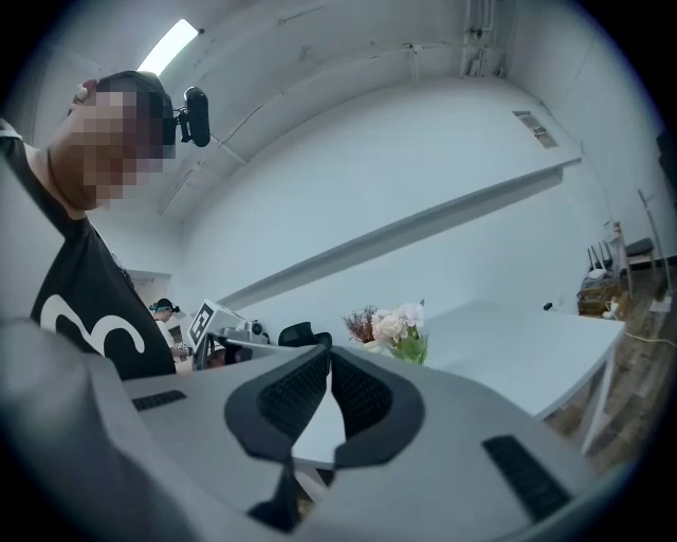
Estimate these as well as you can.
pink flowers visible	YES.
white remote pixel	Not found.
